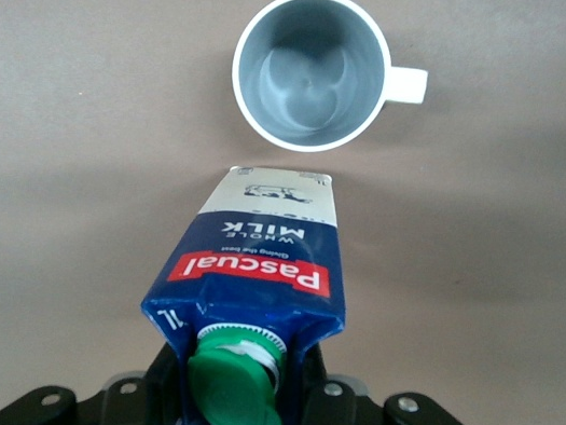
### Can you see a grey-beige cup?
Yes.

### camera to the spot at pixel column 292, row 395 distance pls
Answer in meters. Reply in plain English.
The range from the camera to the spot at pixel column 292, row 395 is 0.135 m.

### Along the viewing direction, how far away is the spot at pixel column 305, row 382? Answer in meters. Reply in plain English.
Relative to the camera, the spot at pixel column 305, row 382 sits at a depth of 0.125 m.

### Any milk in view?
Yes.

